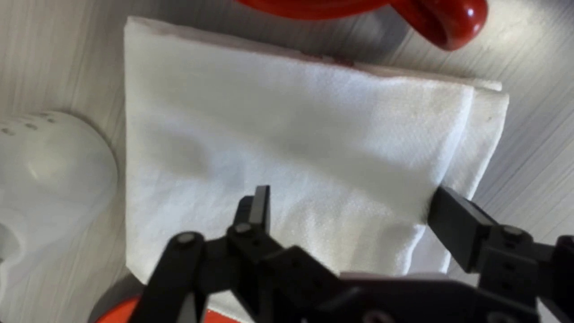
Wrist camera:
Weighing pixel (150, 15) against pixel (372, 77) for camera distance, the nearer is pixel (372, 77).
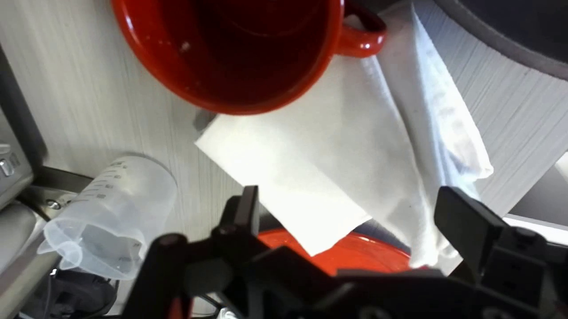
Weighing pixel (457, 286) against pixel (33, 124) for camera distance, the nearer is pixel (457, 286).
